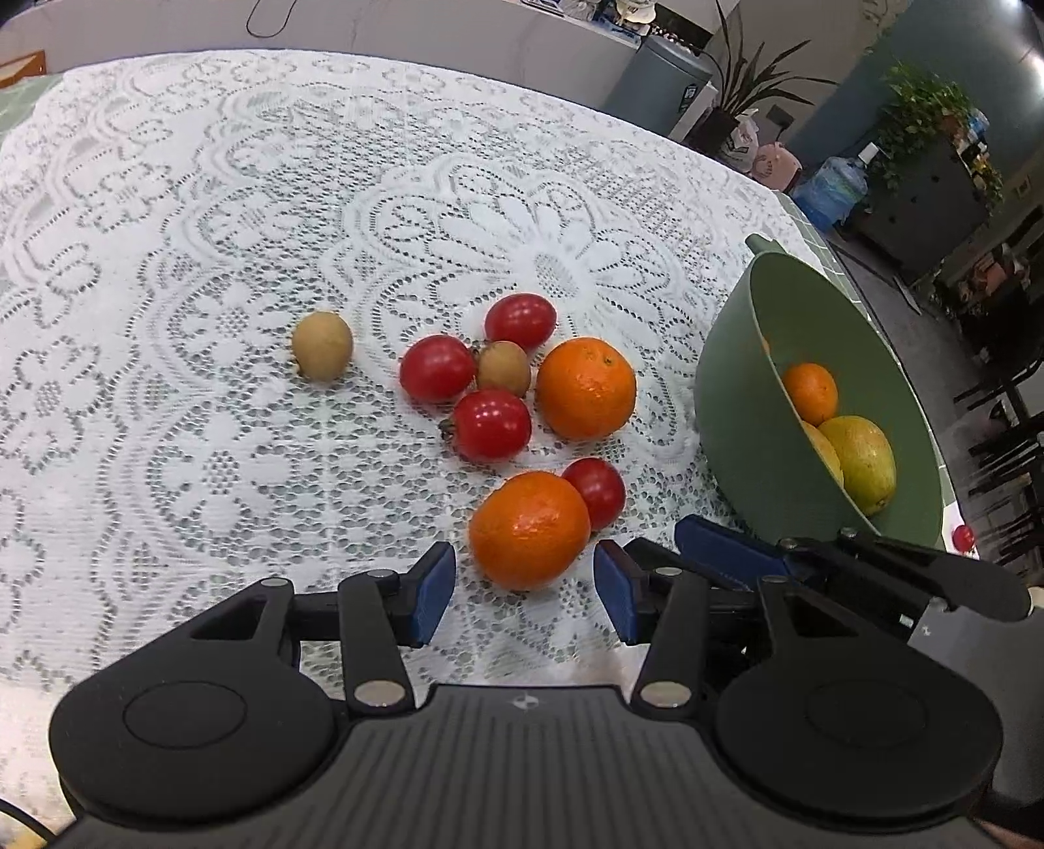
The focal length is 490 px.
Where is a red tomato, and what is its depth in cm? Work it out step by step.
Position in the image: (436, 369)
Opposite edges: (405, 391), (466, 347)
Size in pixels = sqrt((466 - 405)**2 + (391 - 347)**2) = 75 px
Real size ~ 3.1 cm
Depth = focal length * real size / size in pixels = 490 * 3.1 / 75 = 20.3 cm
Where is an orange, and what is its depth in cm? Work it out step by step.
Position in the image: (530, 529)
Opposite edges: (481, 569), (578, 492)
Size in pixels = sqrt((578 - 481)**2 + (569 - 492)**2) = 124 px
Real size ~ 4.2 cm
Depth = focal length * real size / size in pixels = 490 * 4.2 / 124 = 16.6 cm
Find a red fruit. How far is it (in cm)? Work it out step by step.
Position in the image: (523, 319)
Opposite edges: (488, 310), (553, 329)
Size in pixels = sqrt((553 - 488)**2 + (329 - 310)**2) = 68 px
Real size ~ 3.2 cm
Depth = focal length * real size / size in pixels = 490 * 3.2 / 68 = 23.1 cm
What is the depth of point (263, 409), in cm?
17.5
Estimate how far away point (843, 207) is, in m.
1.88
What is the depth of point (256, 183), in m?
0.23
